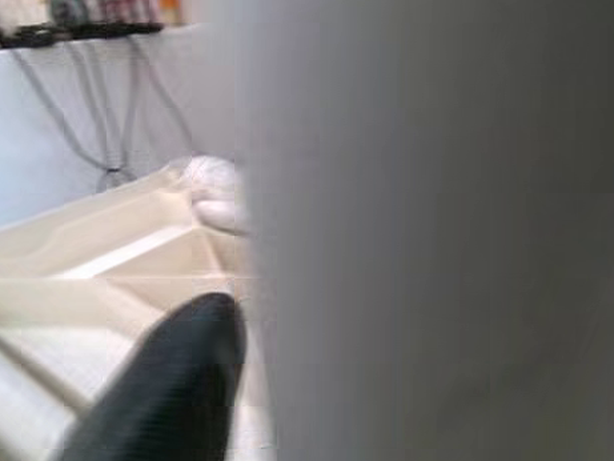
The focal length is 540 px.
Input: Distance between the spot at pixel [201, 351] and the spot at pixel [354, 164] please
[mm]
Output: 41 mm
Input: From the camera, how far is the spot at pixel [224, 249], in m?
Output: 0.419 m
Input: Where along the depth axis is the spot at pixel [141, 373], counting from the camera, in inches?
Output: 2.8 in
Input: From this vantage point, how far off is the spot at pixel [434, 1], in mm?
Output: 44 mm
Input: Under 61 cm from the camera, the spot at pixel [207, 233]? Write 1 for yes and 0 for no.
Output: 1
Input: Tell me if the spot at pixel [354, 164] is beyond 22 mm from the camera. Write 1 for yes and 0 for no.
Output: 1
